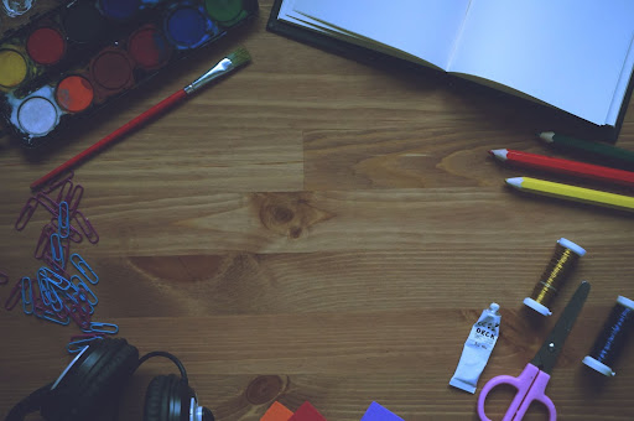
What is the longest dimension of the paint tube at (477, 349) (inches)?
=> About 2.6 inches
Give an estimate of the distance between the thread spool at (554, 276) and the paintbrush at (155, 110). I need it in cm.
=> About 31.6 centimeters
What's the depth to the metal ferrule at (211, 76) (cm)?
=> About 67.6 centimeters
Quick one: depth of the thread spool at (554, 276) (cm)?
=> About 66.8 centimeters
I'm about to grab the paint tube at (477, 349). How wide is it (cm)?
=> About 2.0 centimeters
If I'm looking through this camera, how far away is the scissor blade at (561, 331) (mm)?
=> About 670 millimeters
